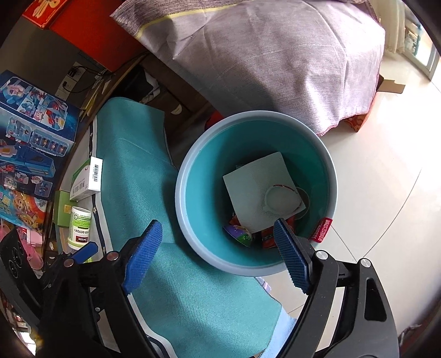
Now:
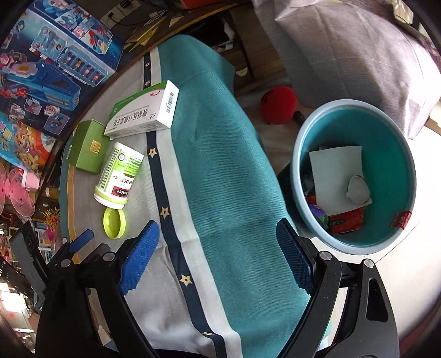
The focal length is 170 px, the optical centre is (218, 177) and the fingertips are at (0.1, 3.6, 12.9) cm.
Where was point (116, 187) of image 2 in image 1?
[77, 236]
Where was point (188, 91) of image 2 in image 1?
[107, 159]
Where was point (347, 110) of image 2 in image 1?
[236, 125]
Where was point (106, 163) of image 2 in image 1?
[70, 222]
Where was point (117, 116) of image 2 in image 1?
[73, 185]
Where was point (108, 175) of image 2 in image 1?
[71, 229]
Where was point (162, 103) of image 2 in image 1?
[89, 176]
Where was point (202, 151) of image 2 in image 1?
[112, 206]
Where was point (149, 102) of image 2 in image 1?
[84, 175]
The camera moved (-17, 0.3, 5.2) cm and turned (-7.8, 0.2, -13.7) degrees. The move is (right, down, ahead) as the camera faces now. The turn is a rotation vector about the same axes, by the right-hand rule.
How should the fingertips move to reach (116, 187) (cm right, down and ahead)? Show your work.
Same point in image 1: (77, 236)
Lens distortion: too large to triangulate
Depth ≈ 20.0 cm
Right of the camera ≈ -13.8 cm
Down from the camera ≈ 1.3 cm
Offset = (right, down, depth) − fingertips = (-13.8, 1.3, 20.0) − (0.1, 3.6, 12.9) = (-13.9, -2.3, 7.1) cm
Is that point where the fingertips would close? no
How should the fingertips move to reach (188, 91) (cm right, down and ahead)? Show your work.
Same point in image 1: (107, 159)
Lens distortion: too large to triangulate
Depth ≈ 23.8 cm
Right of the camera ≈ -4.7 cm
Down from the camera ≈ -13.5 cm
Offset = (right, down, depth) − fingertips = (-4.7, -13.5, 23.8) − (0.1, 3.6, 12.9) = (-4.8, -17.1, 10.9) cm
Is that point where the fingertips would close? no
